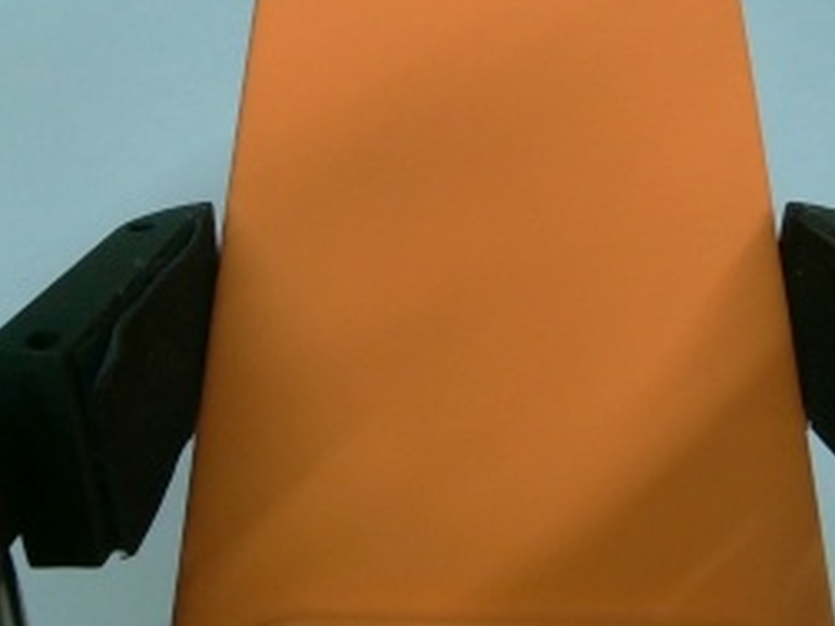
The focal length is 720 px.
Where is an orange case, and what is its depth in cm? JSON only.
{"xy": [501, 462], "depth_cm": 7.8}
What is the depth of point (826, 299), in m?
0.083
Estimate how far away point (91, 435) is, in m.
0.066
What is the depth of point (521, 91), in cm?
9.3
